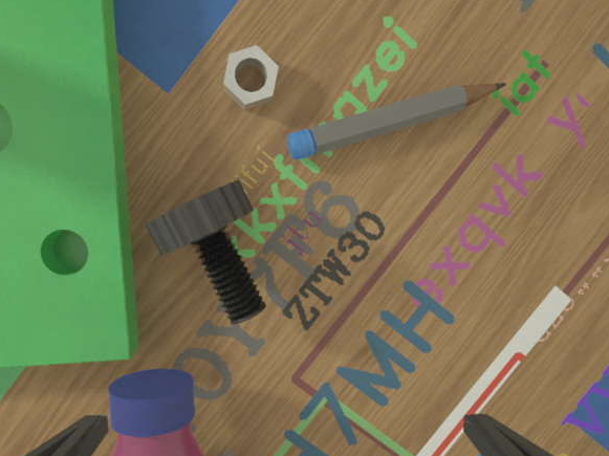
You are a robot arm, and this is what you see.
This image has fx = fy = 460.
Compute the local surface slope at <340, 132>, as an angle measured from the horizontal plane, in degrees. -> around 1 deg
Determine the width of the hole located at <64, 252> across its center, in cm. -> around 1.7 centimeters
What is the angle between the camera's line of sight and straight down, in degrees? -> around 10 deg
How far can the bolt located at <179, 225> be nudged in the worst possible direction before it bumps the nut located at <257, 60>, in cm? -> around 3.0 centimeters
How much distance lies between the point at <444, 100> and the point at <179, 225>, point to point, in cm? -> around 11.7 centimeters
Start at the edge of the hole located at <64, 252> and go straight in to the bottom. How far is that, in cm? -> around 1.3 centimeters
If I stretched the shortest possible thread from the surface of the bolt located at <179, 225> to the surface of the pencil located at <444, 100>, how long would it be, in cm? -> around 2.6 centimeters
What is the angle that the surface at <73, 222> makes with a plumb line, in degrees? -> around 90 deg
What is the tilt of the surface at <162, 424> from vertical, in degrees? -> around 69 deg
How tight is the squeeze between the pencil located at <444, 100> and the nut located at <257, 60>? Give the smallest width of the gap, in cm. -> around 1.5 centimeters
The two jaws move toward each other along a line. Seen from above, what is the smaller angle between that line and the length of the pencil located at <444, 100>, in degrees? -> around 16 deg
